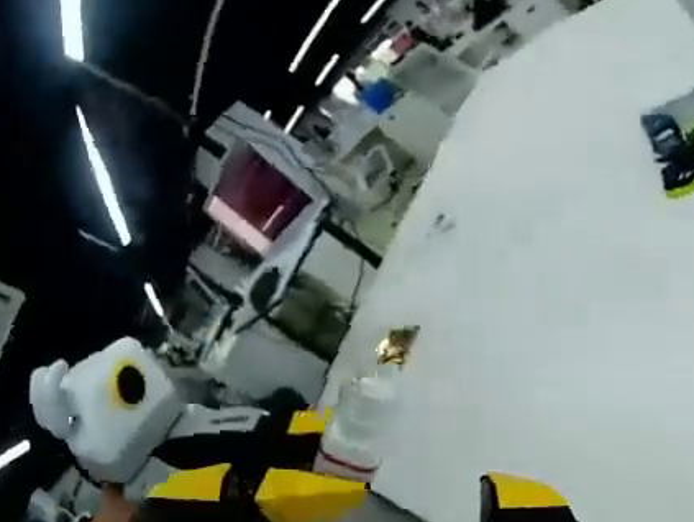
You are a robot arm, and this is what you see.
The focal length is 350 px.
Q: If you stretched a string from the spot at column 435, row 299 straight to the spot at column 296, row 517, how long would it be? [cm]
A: Somewhere around 31.5 cm.
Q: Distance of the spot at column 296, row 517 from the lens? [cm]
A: Its depth is about 12.0 cm.
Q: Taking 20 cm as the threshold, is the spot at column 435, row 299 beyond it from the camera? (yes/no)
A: yes
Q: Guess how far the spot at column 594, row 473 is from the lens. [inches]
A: The spot at column 594, row 473 sits about 5.0 in away.
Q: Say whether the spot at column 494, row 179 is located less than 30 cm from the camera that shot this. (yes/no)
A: no
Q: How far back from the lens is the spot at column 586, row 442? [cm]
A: 14.6 cm, roughly.
